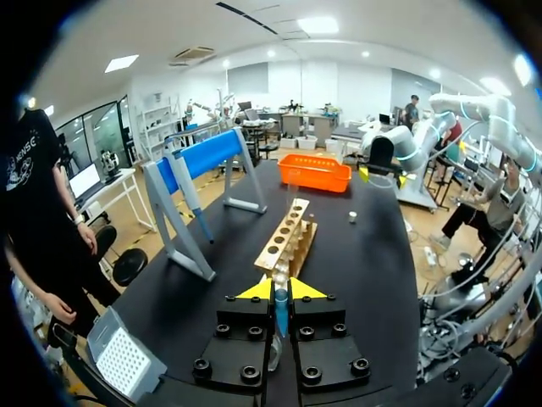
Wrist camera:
<question>How far away from the viewer does point (196, 326) sit, in centimetres?</question>
<answer>It's roughly 27.8 centimeters from the lens.</answer>
<question>distance from camera to point (281, 81), in centimetres?</question>
<answer>That's 440.2 centimeters.</answer>
<question>Find out if point (369, 289) is farther than 59 centimeters from the camera</question>
<answer>No</answer>
<question>Distance from camera: which is greater, point (227, 214) or point (153, 82)?</question>
<answer>Point (153, 82), it's more distant.</answer>
